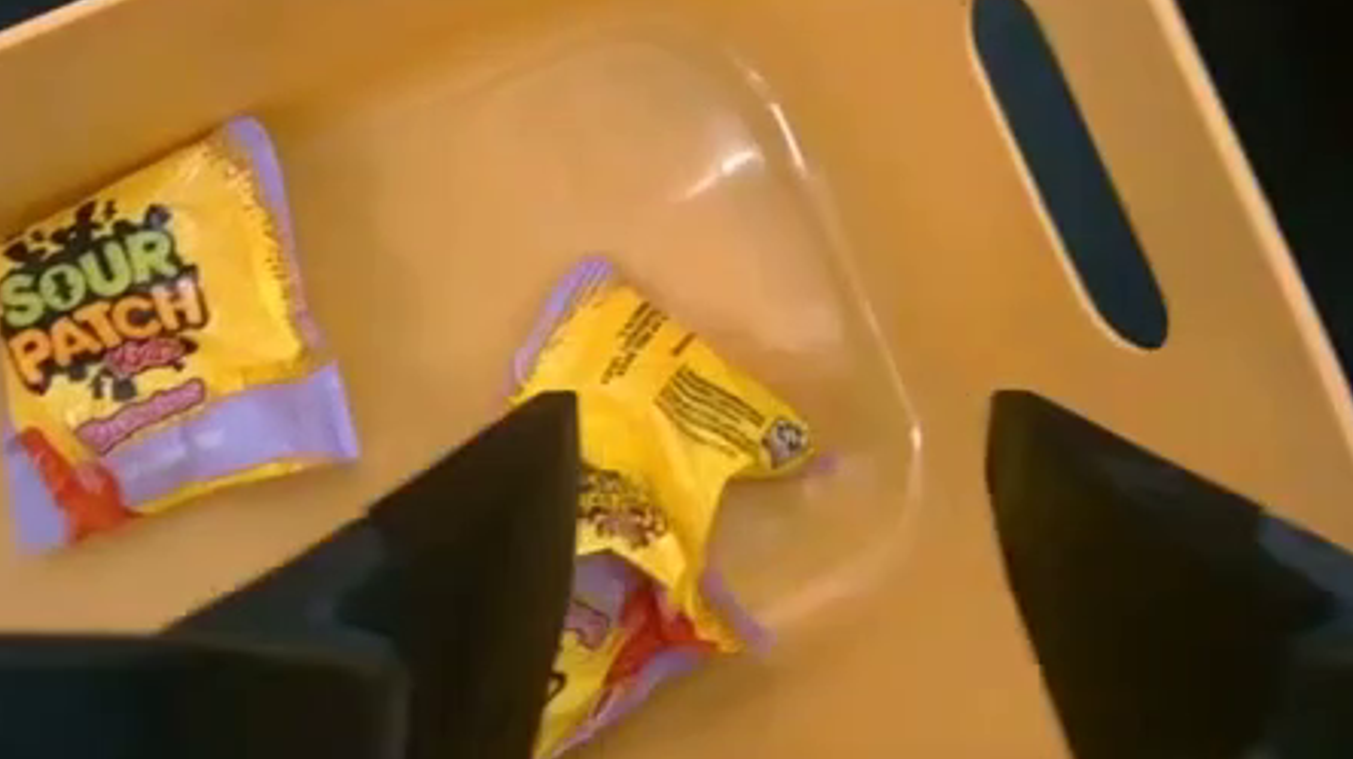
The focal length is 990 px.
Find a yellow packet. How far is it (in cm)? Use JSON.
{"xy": [169, 373], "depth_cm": 20.4}
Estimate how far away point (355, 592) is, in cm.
6.2
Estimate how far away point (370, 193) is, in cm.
22.8
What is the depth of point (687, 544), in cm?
19.5
